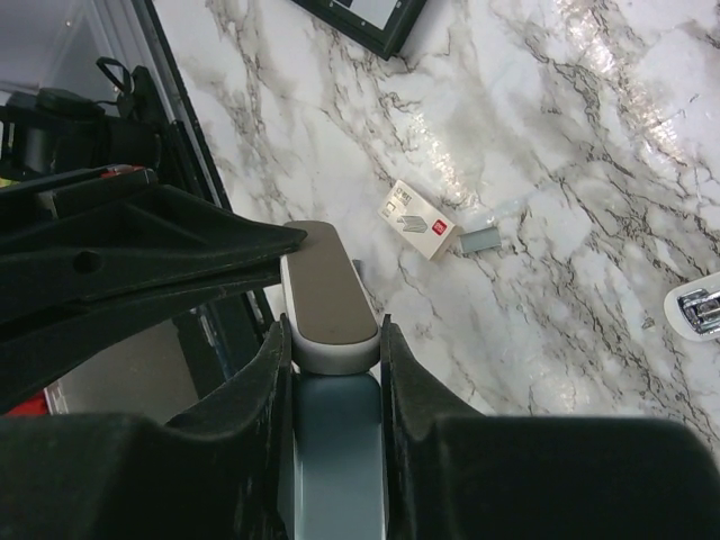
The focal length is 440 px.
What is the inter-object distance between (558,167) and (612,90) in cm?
4.8

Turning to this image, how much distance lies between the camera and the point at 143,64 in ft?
1.684

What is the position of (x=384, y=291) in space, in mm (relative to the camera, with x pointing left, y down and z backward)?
(-16, 15, -341)

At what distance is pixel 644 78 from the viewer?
23.3 cm

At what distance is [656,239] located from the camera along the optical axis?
23.5 cm

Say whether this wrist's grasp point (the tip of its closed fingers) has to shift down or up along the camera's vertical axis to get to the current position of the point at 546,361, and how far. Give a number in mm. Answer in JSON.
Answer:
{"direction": "down", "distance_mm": 36}

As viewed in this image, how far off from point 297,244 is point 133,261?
0.062 m

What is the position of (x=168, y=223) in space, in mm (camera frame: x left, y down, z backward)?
(82, -21, -186)

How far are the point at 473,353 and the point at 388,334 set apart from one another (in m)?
0.192

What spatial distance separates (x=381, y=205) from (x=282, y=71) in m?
0.167

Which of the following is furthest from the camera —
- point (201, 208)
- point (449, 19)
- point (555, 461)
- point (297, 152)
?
point (297, 152)

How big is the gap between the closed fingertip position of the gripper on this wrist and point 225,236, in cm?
7.6

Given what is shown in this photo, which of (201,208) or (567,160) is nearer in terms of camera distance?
(201,208)

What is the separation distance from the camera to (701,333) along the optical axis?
22.0cm

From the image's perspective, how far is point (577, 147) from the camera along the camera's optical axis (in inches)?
10.01

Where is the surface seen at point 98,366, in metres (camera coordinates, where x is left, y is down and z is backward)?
(0.386, 0.137, -0.639)

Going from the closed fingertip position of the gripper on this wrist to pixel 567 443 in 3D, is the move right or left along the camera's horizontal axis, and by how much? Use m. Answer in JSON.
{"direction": "right", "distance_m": 0.021}

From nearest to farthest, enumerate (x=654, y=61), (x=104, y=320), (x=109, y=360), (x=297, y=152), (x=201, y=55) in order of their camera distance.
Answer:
(x=104, y=320), (x=654, y=61), (x=297, y=152), (x=201, y=55), (x=109, y=360)

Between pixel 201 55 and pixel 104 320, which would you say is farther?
pixel 201 55

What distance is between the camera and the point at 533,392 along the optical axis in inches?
11.06

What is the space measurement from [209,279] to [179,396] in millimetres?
402

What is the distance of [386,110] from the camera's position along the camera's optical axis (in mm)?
327

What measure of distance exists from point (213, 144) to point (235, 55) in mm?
88

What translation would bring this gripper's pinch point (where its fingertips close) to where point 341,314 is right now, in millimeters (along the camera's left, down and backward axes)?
(1, -7, 13)

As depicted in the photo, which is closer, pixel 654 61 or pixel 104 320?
pixel 104 320

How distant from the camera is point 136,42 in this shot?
0.518m

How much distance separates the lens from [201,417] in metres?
0.073
